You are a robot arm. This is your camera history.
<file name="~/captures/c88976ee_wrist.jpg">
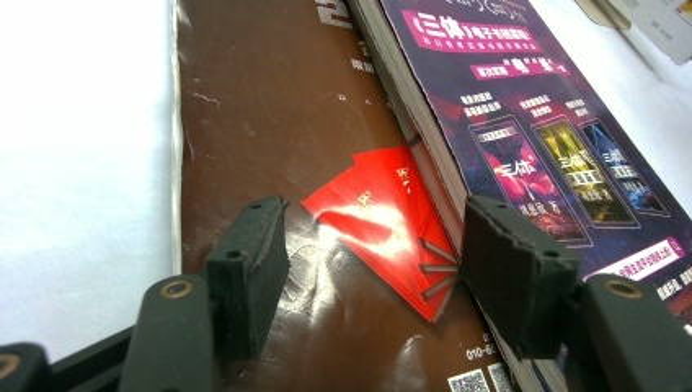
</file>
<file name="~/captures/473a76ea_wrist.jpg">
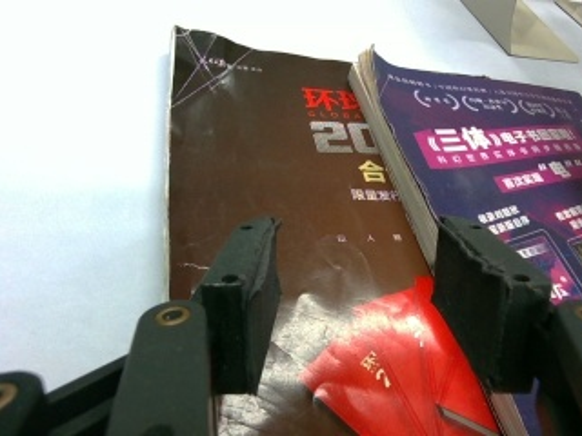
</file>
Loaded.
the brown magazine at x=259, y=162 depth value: 17.8 cm
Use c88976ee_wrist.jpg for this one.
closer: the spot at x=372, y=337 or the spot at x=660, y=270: the spot at x=372, y=337
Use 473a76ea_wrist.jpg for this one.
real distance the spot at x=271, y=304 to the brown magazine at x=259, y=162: 9.9 cm
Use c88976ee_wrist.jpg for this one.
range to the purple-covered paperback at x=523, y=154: 16.7 cm
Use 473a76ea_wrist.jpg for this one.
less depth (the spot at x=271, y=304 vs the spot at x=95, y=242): the spot at x=271, y=304
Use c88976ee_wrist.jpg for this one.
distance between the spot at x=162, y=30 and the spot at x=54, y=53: 3.7 cm
